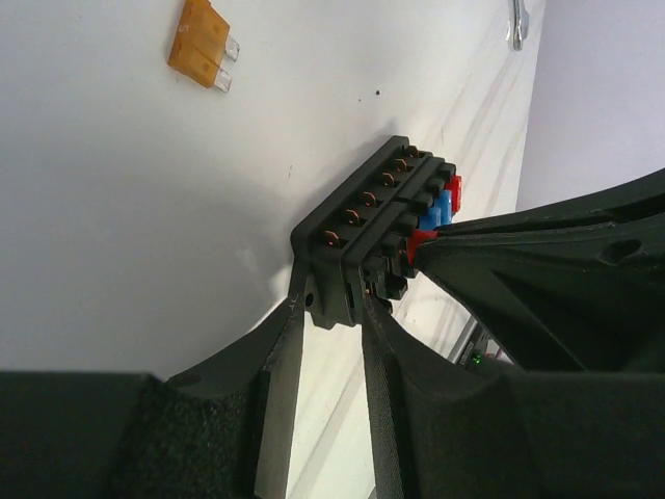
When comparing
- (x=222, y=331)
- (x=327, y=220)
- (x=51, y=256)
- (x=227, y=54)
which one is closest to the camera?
(x=51, y=256)

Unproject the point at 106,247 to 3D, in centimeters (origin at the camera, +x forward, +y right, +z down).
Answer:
(9.5, -5.3, -0.1)

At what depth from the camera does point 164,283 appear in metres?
0.110

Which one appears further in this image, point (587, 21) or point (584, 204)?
point (587, 21)

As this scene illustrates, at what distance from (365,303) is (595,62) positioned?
0.543 meters

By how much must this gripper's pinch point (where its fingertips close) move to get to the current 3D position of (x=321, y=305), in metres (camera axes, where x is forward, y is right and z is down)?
(0.019, 0.001, 0.004)

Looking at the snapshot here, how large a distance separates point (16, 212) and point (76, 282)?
0.064 ft

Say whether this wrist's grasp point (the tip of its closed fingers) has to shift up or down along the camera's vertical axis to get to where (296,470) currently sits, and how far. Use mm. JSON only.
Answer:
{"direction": "down", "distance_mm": 90}

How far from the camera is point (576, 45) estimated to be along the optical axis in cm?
50.1

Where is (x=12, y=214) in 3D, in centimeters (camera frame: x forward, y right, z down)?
(7.8, -6.2, -0.7)

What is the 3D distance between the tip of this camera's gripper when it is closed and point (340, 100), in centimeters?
8.0

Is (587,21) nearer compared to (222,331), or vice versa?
(222,331)

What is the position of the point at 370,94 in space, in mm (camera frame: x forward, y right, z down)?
(181, 17, -70)

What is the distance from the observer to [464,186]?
347 mm

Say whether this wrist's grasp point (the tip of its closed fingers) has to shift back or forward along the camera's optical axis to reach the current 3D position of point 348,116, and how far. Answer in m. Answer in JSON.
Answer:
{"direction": "forward", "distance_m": 0.021}

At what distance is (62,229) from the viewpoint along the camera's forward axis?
0.281 ft

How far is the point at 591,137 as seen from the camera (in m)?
0.539

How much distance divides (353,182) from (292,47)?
0.202ft

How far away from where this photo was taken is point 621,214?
120 millimetres

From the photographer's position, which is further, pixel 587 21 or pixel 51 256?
pixel 587 21

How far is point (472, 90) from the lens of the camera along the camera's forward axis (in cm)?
31.0

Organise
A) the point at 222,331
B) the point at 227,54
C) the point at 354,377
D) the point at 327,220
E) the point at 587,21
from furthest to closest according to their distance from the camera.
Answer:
the point at 587,21 > the point at 354,377 > the point at 327,220 > the point at 222,331 > the point at 227,54

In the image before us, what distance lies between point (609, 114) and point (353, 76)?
1.648 ft

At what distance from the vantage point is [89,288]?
0.093 meters

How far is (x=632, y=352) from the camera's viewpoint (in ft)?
0.392

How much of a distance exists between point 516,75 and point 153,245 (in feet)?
1.489

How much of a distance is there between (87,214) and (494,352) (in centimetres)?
51.8
